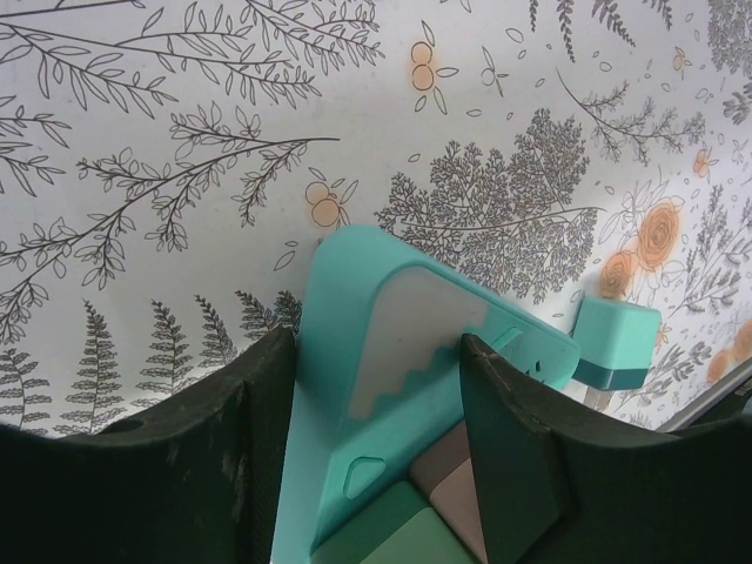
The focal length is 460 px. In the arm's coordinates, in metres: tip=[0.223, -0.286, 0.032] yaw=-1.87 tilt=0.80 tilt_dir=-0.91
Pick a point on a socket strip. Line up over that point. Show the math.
Socket strip: pixel (335, 304)
Spot straight below the gripper: (375, 340)
Gap right in the image ≈ -0.019 m
Gap up in the image ≈ 0.017 m
Image right, in the arm's axes = (cos(yaw), sin(yaw)) = (cos(-1.87), sin(-1.87)) = (-0.295, -0.956)
Image up, in the arm's axes = (-sin(yaw), cos(yaw)) = (0.956, -0.295)
Move = gap right × image right + gap up × image up = -0.019 × (-0.295, -0.956) + 0.017 × (0.956, -0.295) = (0.022, 0.013) m
New position = tip + move = (0.223, -0.286) + (0.022, 0.013) = (0.245, -0.273) m
Length of the move = √(0.022² + 0.013²) = 0.026 m
Lined up already (within 0.02 m)? 0.026 ≥ 0.02, so no
